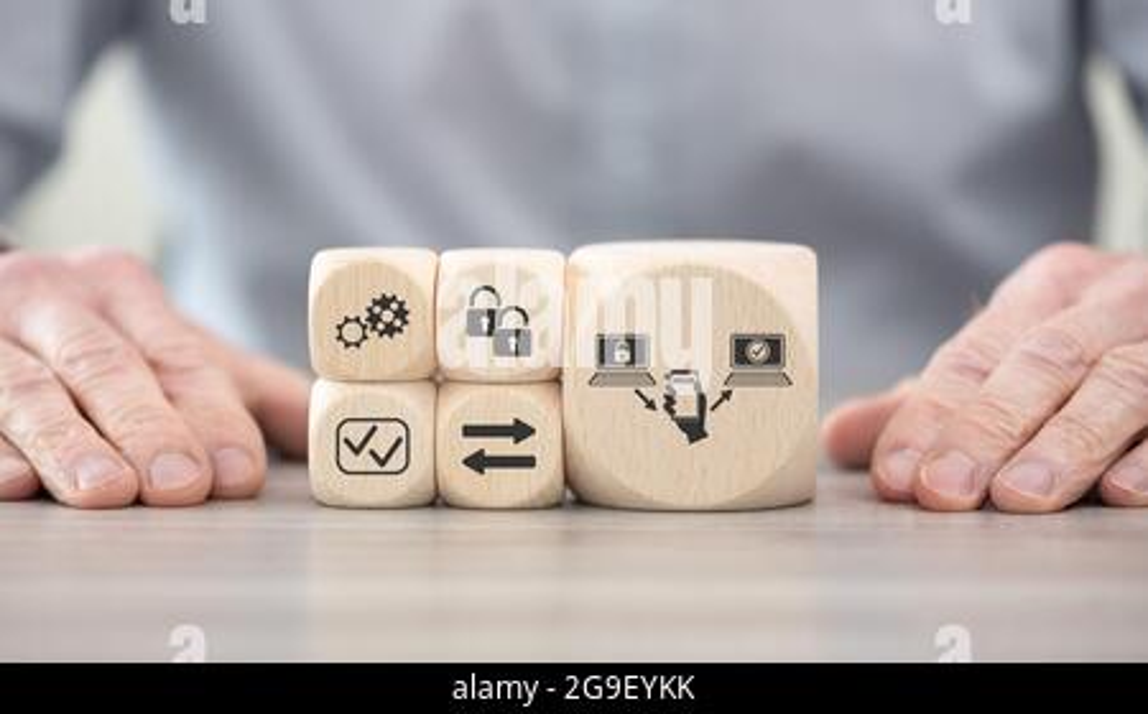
How wide is the wooden cube at 692,376 where the fingers would close on it, in cm? Digits only. 6.2
